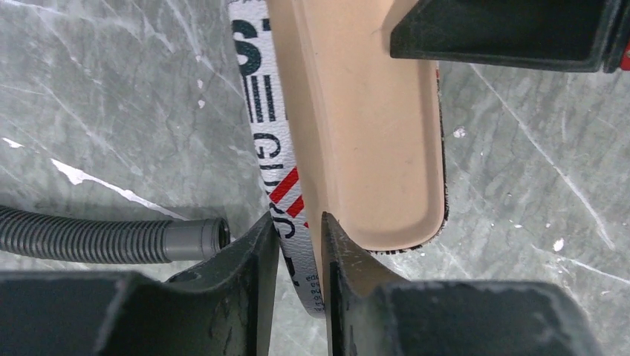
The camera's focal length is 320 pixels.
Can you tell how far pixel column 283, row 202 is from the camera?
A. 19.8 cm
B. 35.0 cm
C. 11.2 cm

C

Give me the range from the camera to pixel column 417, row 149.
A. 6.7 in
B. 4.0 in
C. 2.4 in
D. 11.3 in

A

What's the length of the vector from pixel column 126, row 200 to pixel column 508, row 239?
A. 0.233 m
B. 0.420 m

A

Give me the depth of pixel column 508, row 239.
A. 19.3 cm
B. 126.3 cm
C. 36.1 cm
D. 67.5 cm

A

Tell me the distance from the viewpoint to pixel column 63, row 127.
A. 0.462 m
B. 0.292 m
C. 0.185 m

C

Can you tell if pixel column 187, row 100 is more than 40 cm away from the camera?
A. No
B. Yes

A

